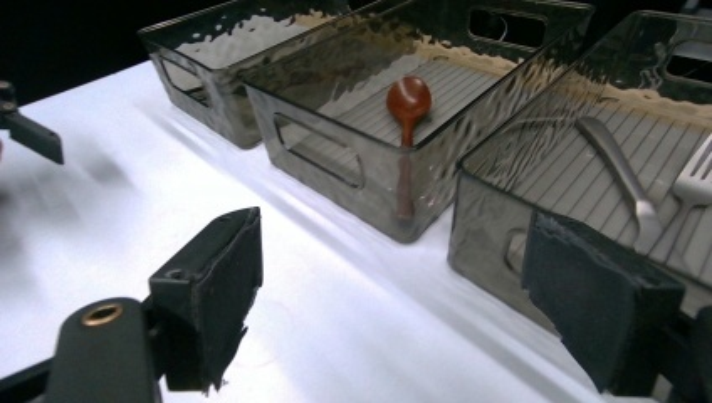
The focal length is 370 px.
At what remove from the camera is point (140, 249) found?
0.26 metres

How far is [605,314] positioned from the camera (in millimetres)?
69

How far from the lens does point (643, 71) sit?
306 mm

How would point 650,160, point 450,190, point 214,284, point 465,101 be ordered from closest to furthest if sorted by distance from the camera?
point 214,284 → point 450,190 → point 650,160 → point 465,101

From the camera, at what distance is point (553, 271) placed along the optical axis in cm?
8.5

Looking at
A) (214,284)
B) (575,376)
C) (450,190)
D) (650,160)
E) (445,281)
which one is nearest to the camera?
(214,284)

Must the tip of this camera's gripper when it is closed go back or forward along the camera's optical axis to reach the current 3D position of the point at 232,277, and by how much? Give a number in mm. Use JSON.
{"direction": "back", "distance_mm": 36}

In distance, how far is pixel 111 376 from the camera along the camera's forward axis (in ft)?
0.16

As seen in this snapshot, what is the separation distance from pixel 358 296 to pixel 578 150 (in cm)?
21.2

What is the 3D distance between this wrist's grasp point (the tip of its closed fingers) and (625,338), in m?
0.06

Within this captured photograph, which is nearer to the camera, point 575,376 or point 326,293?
point 575,376

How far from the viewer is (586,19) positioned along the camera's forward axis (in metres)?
0.30

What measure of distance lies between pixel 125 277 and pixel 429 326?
0.20 m

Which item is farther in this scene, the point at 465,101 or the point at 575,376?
the point at 465,101

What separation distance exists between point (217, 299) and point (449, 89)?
35.2 centimetres

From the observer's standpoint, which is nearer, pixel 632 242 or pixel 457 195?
pixel 457 195

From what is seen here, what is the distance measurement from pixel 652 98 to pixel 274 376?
0.37m

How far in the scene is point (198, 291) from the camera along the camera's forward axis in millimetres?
63

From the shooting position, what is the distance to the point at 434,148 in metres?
0.20

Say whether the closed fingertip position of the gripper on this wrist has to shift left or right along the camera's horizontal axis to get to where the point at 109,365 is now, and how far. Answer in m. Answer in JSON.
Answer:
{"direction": "left", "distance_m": 0.042}

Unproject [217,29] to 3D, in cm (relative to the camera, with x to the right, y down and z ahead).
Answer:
(-15.7, -19.5, 41.3)

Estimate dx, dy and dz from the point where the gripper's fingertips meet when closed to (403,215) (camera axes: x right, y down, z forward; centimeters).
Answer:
(2.0, 0.2, 10.7)

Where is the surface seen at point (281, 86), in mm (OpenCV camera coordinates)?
(-60, -93, 294)

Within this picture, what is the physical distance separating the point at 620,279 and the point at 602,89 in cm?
33.6

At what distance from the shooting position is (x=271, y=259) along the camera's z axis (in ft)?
0.79

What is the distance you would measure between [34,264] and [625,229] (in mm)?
403

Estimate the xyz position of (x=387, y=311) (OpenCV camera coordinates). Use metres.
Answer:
(0.018, 0.062, 0.205)
